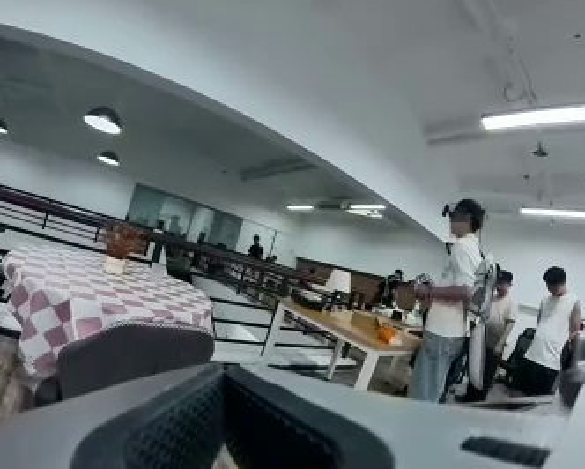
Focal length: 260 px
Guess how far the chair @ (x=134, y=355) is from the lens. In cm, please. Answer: The chair @ (x=134, y=355) sits about 49.8 cm away.
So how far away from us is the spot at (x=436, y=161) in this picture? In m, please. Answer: The spot at (x=436, y=161) sits about 4.471 m away.
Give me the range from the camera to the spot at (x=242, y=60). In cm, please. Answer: I'd estimate 206.8 cm.
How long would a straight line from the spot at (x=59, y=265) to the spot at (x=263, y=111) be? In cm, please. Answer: roughly 198.5 cm
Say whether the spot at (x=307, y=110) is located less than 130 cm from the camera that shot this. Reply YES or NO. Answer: NO
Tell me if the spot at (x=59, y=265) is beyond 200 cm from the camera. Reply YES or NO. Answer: NO
